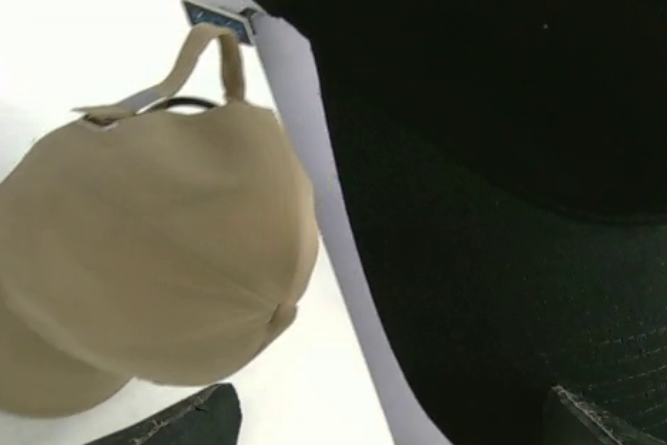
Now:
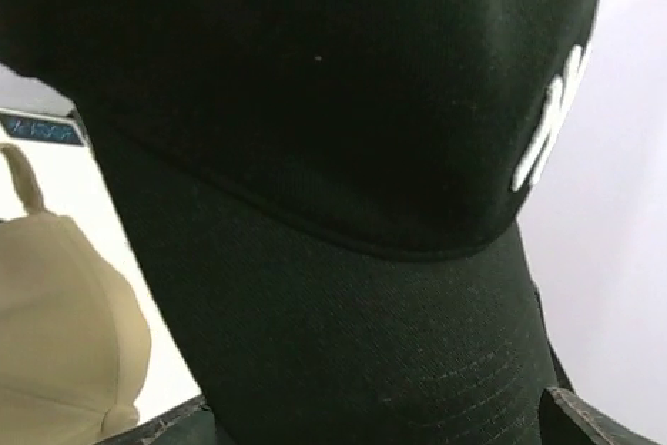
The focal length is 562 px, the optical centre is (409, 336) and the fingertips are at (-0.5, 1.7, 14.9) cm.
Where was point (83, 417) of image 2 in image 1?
[261, 304]
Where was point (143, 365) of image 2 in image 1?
[310, 267]
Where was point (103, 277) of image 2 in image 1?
[295, 174]
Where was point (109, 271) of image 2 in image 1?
[296, 169]
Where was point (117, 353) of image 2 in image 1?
[296, 249]
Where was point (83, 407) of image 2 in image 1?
[262, 294]
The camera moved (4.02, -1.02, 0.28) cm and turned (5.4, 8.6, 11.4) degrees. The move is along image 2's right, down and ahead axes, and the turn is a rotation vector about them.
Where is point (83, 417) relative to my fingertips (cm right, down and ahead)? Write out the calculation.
In image 1: (261, 304)
Lens distortion: small
With the camera's turn undone = (261, 304) rotated by (-5.4, -8.6, -11.4) degrees = (168, 397)
Disparity in x = 168 − 83 = 85 px
Pixels from centre = 168 − 409 = -241 px
Depth = (focal length × move right − pixels from centre × move ahead) / disparity = (562 × 4.02 − (-241) × 0.28) / 85 = (2259.24 − (-67.48)) / 85 = 2326.72 / 85 = 27.4 cm
Right of the camera ≈ -16.1 cm
Down from the camera ≈ 4.0 cm
Offset = (right, down, depth) − fingertips = (-16.1, 4.0, 27.4) − (-0.5, 1.7, 14.9) = (-15.6, 2.3, 12.5) cm
Is that point where the fingertips would close? no
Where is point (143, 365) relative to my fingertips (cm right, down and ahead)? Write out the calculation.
In image 1: (310, 267)
Lens distortion: small
With the camera's turn undone = (310, 267) rotated by (-5.4, -8.6, -11.4) degrees = (214, 349)
Disparity in x = 214 − 143 = 71 px
Pixels from centre = 214 − 409 = -195 px
Depth = (focal length × move right − pixels from centre × move ahead) / disparity = (562 × 4.02 − (-195) × 0.28) / 71 = (2259.24 − (-54.6)) / 71 = 2313.84 / 71 = 32.6 cm
Right of the camera = (x − centre x) × depth / focal length = (143 − 409) × 32.6 / 562 = -15.4 cm
Down from the camera = (y − centre y) × depth / focal length = (365 − 336) × 32.6 / 562 = 1.7 cm
Offset = (right, down, depth) − fingertips = (-15.4, 1.7, 32.6) − (-0.5, 1.7, 14.9) = (-14.9, 0.0, 17.7) cm
Is that point where the fingertips would close? no
